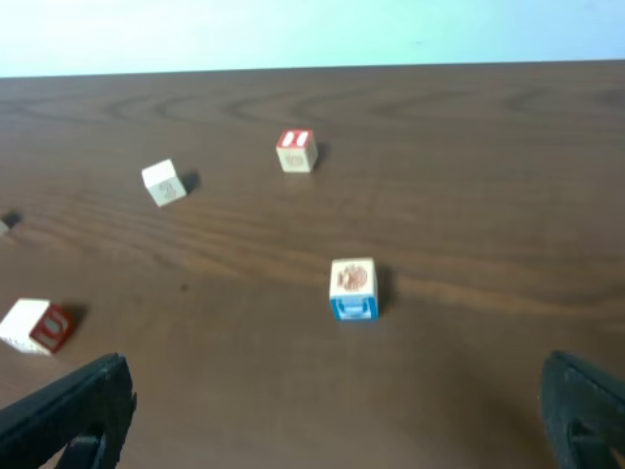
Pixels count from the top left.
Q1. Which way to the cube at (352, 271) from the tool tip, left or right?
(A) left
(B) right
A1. (B)

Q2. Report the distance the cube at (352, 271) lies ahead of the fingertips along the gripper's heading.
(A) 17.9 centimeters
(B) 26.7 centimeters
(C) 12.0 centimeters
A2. (A)

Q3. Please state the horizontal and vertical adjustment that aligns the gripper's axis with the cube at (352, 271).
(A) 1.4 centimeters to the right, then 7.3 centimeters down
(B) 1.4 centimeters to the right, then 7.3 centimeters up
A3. (A)

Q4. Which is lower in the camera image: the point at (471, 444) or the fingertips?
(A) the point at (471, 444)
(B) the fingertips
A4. (A)

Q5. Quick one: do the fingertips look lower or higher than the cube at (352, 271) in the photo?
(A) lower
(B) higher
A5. (A)

